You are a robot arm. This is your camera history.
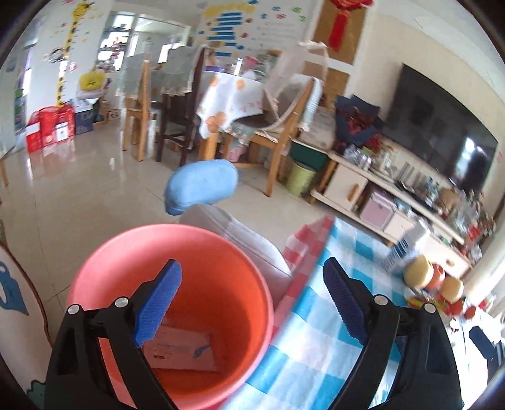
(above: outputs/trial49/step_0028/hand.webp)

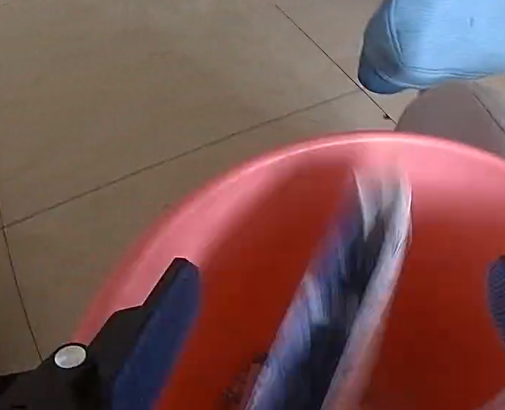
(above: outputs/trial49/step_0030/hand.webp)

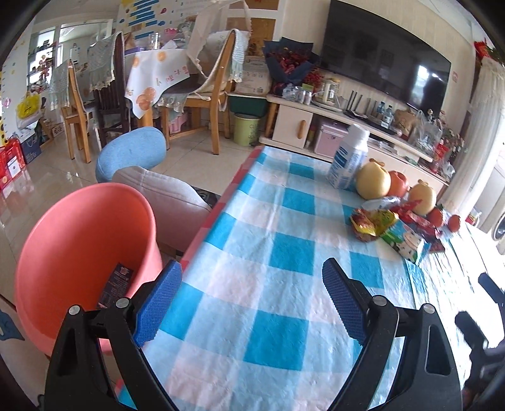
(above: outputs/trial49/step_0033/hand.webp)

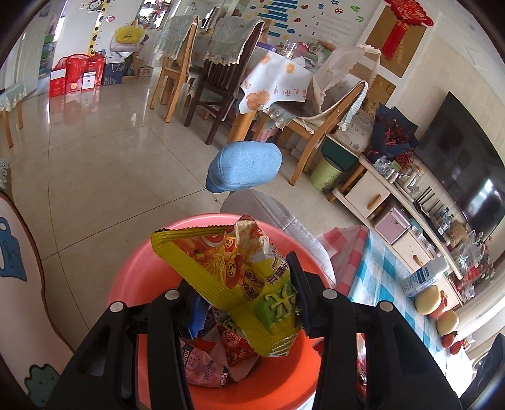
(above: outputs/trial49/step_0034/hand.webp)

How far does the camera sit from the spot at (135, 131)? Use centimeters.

Approximately 112.7 centimetres.

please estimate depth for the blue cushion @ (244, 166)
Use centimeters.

Approximately 45.1 centimetres.

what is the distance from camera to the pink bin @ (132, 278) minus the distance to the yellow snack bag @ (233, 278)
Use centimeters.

Approximately 4.2 centimetres.

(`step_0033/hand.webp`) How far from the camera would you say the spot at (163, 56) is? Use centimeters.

Approximately 79.8 centimetres.

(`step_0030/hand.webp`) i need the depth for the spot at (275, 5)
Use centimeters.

Approximately 114.4 centimetres.

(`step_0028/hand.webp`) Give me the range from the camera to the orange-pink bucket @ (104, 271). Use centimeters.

Approximately 17.1 centimetres.

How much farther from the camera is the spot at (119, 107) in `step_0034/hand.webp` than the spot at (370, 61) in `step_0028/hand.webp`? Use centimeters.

25.1 centimetres.

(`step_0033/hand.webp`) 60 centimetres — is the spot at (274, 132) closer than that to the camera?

No.

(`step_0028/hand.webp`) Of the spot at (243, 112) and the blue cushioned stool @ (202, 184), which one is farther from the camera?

The spot at (243, 112).

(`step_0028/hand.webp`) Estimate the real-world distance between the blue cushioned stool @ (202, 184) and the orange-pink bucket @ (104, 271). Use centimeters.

Approximately 34.9 centimetres.

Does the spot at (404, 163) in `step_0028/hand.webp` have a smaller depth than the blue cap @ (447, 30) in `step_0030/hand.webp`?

No.

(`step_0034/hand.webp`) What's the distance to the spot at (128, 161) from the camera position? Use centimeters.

Approximately 90.6 centimetres.

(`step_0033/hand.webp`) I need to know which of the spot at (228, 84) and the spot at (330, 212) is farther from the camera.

The spot at (228, 84).

